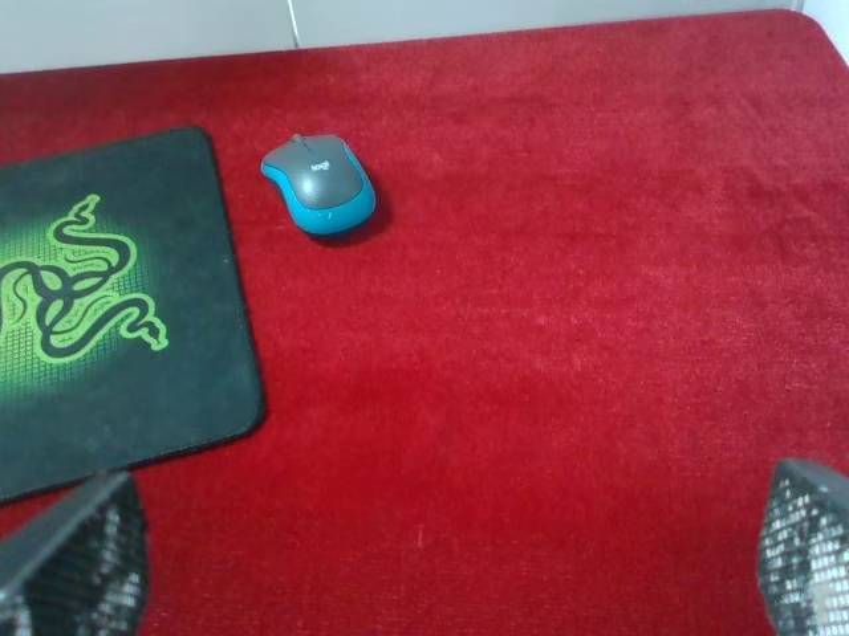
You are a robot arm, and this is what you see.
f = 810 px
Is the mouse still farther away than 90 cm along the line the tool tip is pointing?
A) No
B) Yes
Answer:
A)
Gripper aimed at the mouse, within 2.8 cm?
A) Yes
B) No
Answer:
B)
